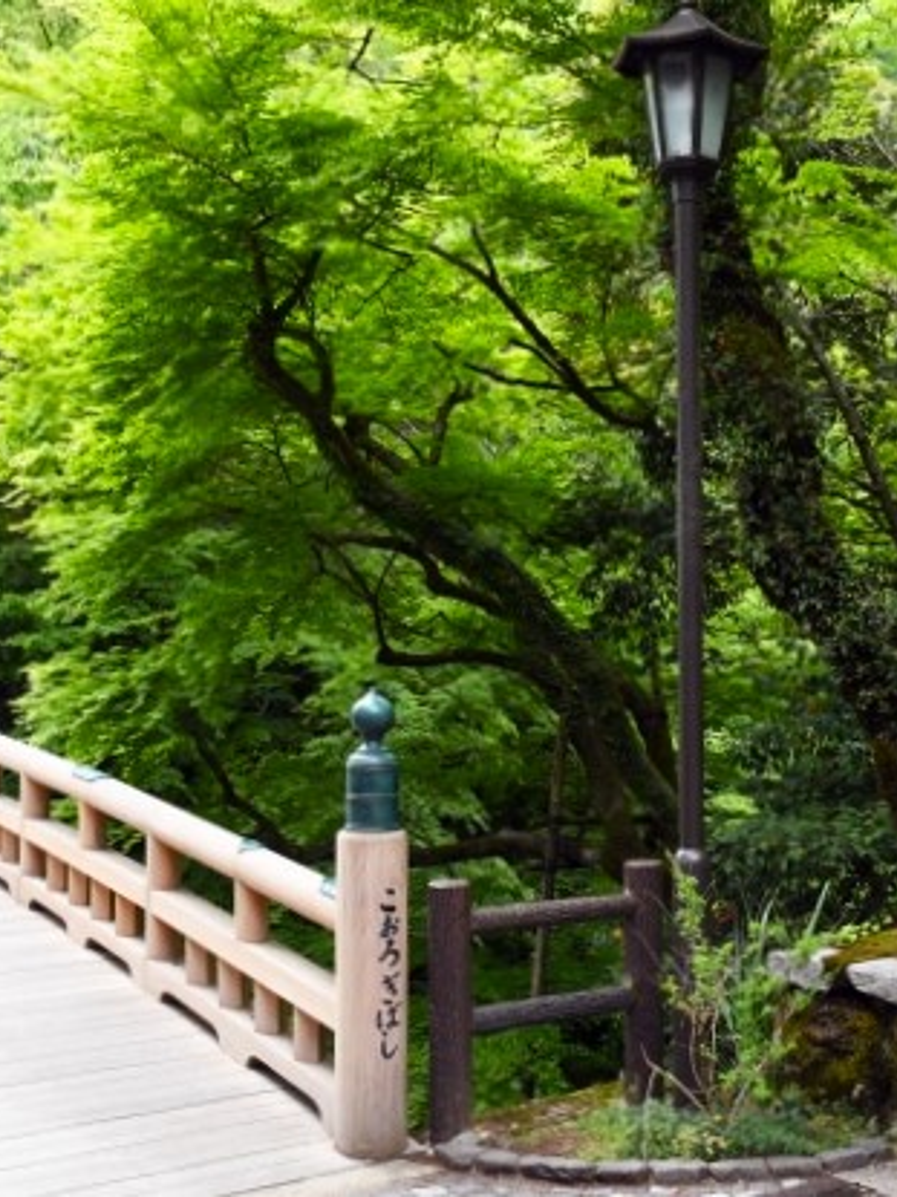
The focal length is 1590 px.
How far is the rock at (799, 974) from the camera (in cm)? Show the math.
Edge pixels: (769, 974), (831, 974)
Actual span ≈ 26.6 cm
Span in the image = 831 − 769 = 62 px
Distance = focal length × actual span ÷ span in the image = 1590 × 26.6 ÷ 62 = 682.2 cm
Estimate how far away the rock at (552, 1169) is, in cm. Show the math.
Edge pixels: (524, 1166), (591, 1176)
Actual span ≈ 23.9 cm
Span in the image = √((591 − 524)² + (1176 − 1166)²) = 68 px
Distance = focal length × actual span ÷ span in the image = 1590 × 23.9 ÷ 68 = 558.8 cm
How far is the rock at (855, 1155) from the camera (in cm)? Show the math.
Edge pixels: (823, 1166), (891, 1145)
Actual span ≈ 26.2 cm
Span in the image = √((891 − 823)² + (1166 − 1145)²) = 71 px
Distance = focal length × actual span ÷ span in the image = 1590 × 26.2 ÷ 71 = 586.7 cm
